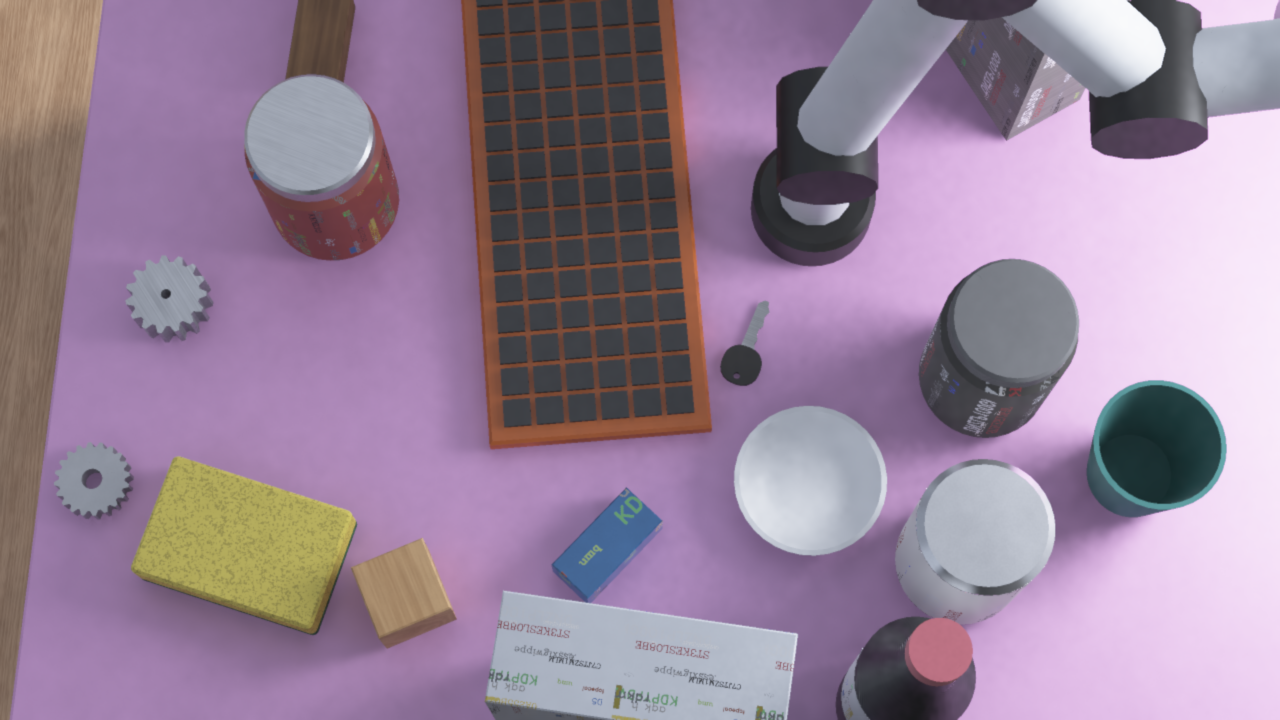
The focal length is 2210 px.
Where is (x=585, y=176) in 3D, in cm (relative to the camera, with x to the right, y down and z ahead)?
(-3.3, -11.0, 132.7)

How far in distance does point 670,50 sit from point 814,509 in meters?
0.295

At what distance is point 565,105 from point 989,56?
0.254m

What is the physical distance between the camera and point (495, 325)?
1303 millimetres

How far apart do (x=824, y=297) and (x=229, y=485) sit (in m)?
0.366

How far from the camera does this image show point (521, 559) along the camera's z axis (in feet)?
4.199

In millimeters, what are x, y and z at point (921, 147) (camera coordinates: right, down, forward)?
(171, -129, 1347)

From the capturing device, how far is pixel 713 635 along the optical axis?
106.2 centimetres

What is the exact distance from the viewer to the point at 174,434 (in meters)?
1.300

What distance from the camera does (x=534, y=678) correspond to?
3.468 ft

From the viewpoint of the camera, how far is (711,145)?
1.347 metres

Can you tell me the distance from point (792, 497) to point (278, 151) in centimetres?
35.4

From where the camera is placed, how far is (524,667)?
41.68 inches

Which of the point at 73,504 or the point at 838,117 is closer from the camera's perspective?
the point at 838,117

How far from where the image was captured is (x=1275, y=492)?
50.77 inches

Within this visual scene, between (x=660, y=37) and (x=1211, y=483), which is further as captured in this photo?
(x=660, y=37)

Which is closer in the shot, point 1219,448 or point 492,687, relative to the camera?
point 492,687
